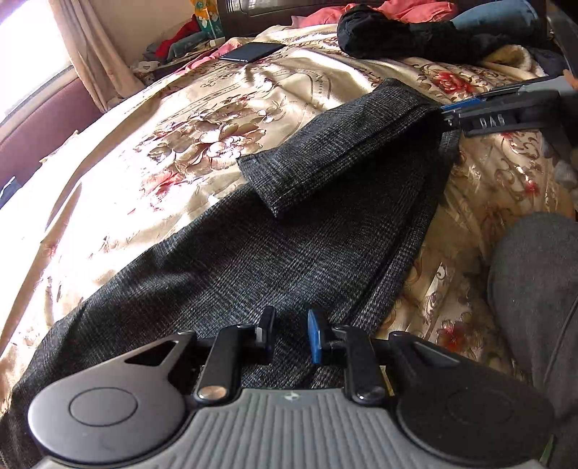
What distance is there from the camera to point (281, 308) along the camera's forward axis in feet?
0.584

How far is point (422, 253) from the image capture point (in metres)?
0.198

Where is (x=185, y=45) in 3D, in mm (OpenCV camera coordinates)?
(-671, -1302, 1242)

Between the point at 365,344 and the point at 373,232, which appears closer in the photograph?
the point at 365,344

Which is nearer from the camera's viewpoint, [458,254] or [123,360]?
[123,360]

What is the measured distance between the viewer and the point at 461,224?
22.6 centimetres

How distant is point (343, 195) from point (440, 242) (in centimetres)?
9.5

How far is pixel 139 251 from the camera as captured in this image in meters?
0.234

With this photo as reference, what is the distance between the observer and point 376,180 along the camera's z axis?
0.237 meters

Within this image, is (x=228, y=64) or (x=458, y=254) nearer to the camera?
(x=458, y=254)

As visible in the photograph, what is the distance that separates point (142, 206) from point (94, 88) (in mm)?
1868

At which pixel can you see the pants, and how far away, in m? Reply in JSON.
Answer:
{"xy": [253, 253], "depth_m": 0.210}

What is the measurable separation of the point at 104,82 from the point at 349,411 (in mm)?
2204

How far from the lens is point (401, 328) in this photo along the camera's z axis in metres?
0.168

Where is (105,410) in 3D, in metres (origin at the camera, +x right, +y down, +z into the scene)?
(-0.044, 0.038, 0.044)

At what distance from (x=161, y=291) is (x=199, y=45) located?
1763 mm

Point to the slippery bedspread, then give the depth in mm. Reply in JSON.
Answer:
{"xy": [163, 119], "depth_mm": 472}

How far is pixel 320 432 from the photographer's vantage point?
4.7 centimetres

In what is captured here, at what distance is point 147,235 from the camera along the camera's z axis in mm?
245
